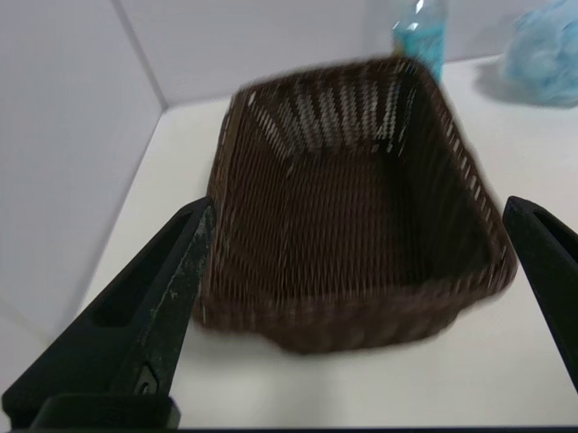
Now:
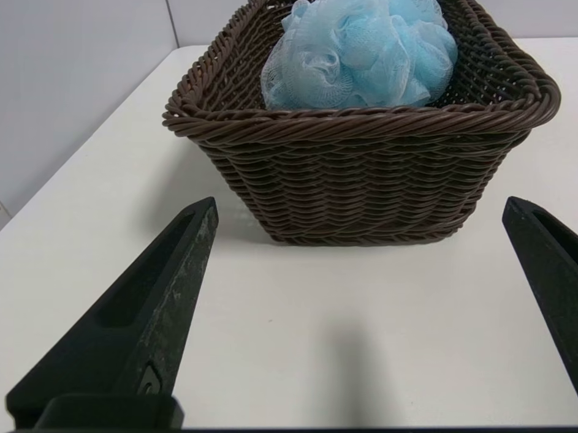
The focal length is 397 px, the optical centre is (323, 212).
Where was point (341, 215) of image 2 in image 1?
[346, 340]
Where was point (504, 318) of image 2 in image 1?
[491, 412]
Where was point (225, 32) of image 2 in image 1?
[219, 164]
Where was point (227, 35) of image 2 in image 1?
[222, 167]
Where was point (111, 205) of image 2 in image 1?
hidden
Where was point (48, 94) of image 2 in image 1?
[67, 220]
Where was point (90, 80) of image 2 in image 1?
[98, 186]
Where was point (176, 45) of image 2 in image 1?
[163, 107]
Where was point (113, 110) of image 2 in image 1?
[122, 202]
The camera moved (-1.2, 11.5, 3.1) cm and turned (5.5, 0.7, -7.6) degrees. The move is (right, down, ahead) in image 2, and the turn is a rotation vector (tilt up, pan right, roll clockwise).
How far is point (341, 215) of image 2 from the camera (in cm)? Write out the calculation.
Same point in image 1: (346, 340)
Lens distortion: small
With the camera's turn undone = (346, 340) rotated by (-5.5, -0.7, 7.6) degrees = (322, 385)
Disparity in y = 385 - 215 = 170 px
Pixels from centre = 385 - 212 = 173 px
Depth = (focal length * move down - pixels from centre * move ahead) / disparity = (397 * 11.5 - 173 * 3.1) / 170 = (4565.5 - 536.3) / 170 = 4029.2 / 170 = 23.7 cm
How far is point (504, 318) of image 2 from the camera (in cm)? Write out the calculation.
Same point in image 1: (491, 412)
Lens distortion: small
With the camera's turn undone = (491, 412) rotated by (-5.5, -0.7, 7.6) degrees = (463, 483)
Disparity in y = 483 - 318 = 165 px
Pixels from centre = 483 - 212 = 271 px
Depth = (focal length * move down - pixels from centre * move ahead) / disparity = (397 * 11.5 - 271 * 3.1) / 165 = (4565.5 - 840.1) / 165 = 3725.4 / 165 = 22.6 cm
